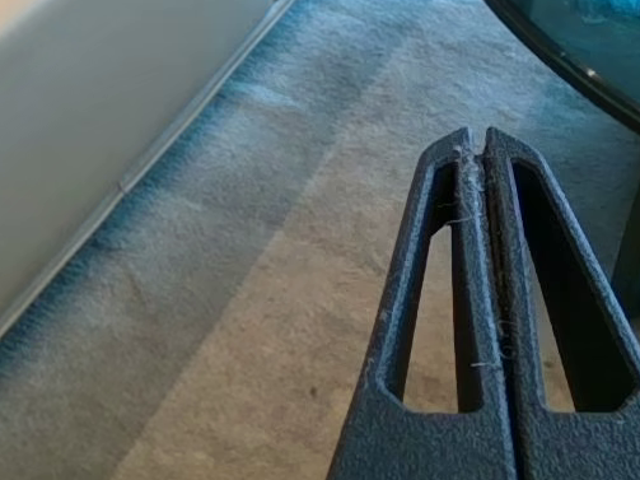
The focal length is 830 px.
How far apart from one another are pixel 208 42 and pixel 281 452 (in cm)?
48.1

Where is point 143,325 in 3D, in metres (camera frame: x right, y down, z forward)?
(-0.200, 0.098, 0.987)

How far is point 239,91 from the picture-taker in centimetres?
127.1

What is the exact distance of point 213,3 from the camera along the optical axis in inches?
38.63

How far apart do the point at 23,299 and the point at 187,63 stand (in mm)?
327

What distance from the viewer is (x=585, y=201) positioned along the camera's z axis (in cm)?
109.0

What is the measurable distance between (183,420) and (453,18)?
80.9cm

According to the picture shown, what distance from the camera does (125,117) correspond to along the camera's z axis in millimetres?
888

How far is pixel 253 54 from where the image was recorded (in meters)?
1.327

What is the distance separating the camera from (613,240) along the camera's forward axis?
104.4cm

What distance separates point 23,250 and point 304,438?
335 millimetres

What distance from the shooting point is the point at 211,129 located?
1.215 m

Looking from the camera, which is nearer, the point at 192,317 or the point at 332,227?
the point at 192,317

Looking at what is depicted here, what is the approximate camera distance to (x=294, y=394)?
3.027ft

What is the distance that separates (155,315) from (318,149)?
1.111 ft

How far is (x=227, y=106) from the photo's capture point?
1.249 m

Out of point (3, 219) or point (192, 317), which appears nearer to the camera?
point (3, 219)

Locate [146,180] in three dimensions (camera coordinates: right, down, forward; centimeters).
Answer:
(-22.9, -8.0, 114.5)

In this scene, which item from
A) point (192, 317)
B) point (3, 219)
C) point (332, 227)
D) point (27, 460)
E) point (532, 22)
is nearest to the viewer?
point (532, 22)

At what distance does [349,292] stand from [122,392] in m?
0.279

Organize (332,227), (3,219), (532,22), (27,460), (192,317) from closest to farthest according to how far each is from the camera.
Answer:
(532,22) → (3,219) → (27,460) → (192,317) → (332,227)

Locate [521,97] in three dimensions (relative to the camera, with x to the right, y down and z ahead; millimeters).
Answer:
(304, -214, 1236)
